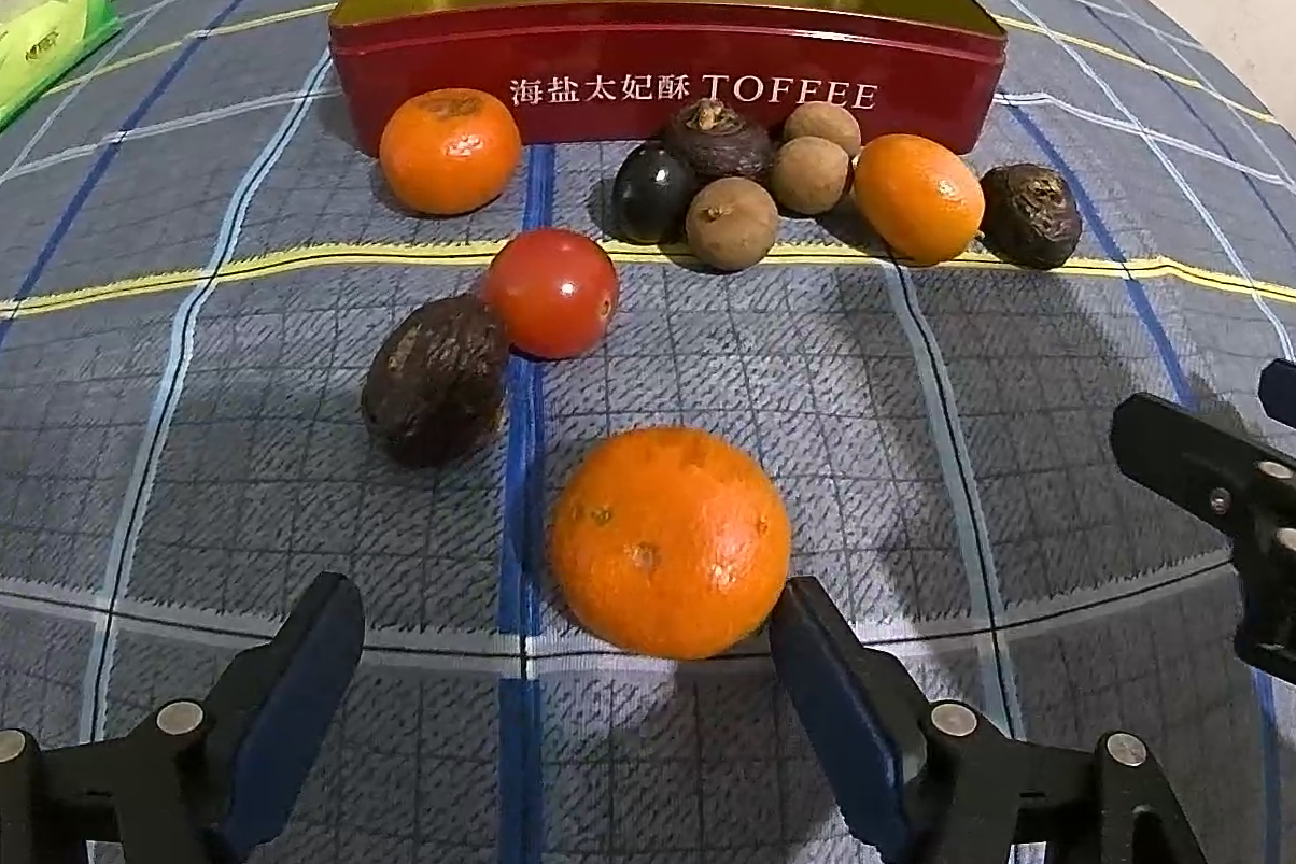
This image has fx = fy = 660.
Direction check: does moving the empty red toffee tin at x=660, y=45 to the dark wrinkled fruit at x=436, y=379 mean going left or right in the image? left
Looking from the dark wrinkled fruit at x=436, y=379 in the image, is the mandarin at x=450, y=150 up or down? up
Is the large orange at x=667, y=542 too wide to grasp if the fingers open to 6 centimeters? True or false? false
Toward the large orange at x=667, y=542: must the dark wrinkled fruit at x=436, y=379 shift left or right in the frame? right
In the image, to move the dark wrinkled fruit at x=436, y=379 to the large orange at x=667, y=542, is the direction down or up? down
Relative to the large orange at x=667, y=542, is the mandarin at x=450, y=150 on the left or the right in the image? left
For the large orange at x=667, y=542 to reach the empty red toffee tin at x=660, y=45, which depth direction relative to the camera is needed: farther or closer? farther
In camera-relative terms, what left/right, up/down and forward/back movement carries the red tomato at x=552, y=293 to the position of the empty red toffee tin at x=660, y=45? 3.1 centimeters right; 8.3 centimeters up; 3.2 centimeters forward
